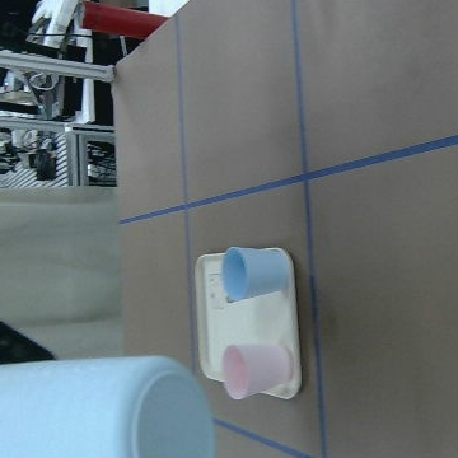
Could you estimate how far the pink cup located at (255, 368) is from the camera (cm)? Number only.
81.7

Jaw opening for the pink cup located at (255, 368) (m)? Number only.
0.064

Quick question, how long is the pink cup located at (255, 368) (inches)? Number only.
4.0

